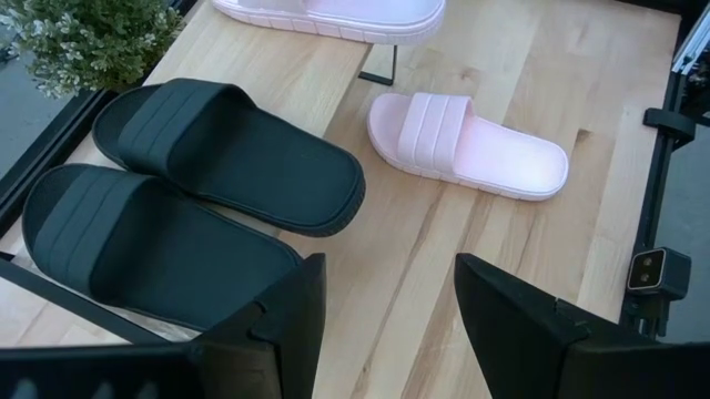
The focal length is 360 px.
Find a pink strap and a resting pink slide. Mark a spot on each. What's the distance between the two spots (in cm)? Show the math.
Pink strap: at (437, 112), depth ≈ 42.7 cm
Resting pink slide: at (437, 142), depth ≈ 41.6 cm
Offset across the image ≈ 3.8 cm
Depth offset = 42.7 − 41.6 = 1.1 cm
Total distance = √(offset across the image² + depth offset²) = √(3.8² + 1.1²) = 4.0 cm
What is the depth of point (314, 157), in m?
0.28
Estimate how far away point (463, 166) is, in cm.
42.8
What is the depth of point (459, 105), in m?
0.42
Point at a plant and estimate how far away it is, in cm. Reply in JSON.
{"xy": [97, 40], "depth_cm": 36.3}
